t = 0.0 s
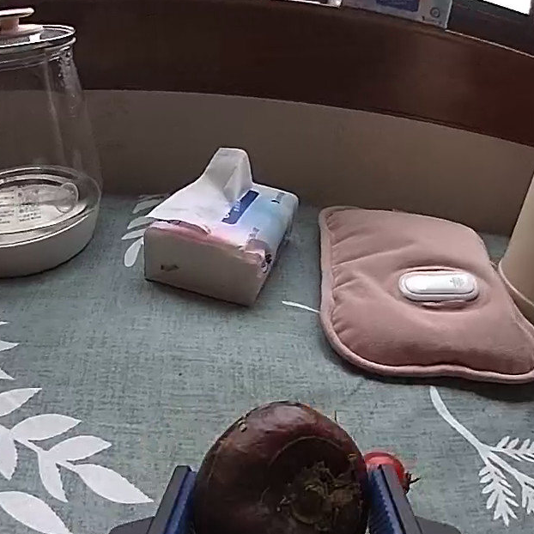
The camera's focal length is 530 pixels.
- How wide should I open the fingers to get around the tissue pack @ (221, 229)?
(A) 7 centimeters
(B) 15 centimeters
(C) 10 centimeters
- C
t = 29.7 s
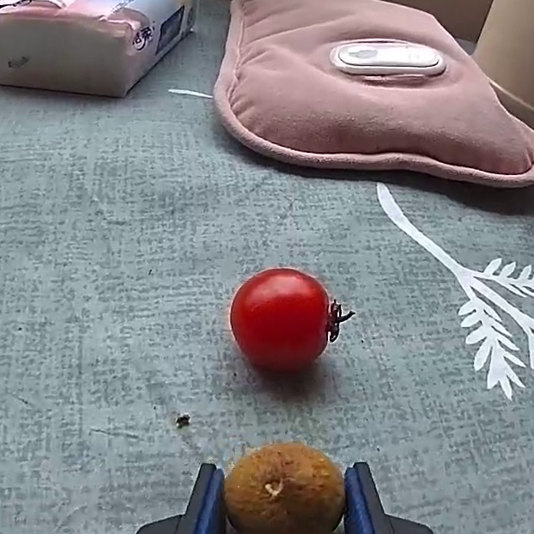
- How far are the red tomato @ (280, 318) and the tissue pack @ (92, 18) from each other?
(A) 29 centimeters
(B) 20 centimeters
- B
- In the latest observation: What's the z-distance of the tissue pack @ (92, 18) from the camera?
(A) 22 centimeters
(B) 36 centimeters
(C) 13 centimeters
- A
